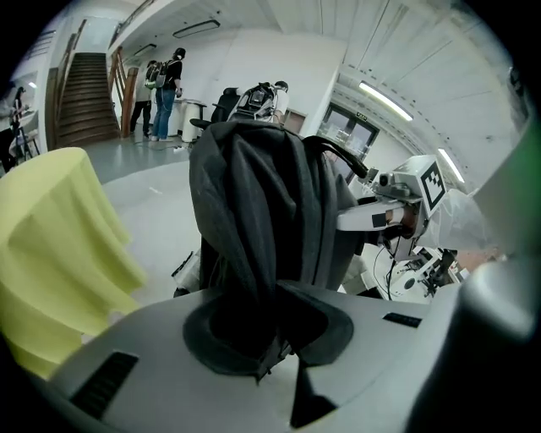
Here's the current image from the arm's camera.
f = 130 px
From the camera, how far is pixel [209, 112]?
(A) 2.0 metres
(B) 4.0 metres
(A)
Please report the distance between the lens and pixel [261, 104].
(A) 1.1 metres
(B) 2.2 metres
(A)
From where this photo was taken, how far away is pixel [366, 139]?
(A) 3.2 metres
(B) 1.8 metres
(A)
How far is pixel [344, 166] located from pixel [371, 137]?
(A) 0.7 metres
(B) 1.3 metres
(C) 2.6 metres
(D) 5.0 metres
(B)
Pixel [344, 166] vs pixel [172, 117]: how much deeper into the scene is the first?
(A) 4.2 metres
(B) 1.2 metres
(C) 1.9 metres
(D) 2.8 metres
(C)
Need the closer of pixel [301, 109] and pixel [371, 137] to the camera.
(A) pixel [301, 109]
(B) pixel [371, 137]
(A)
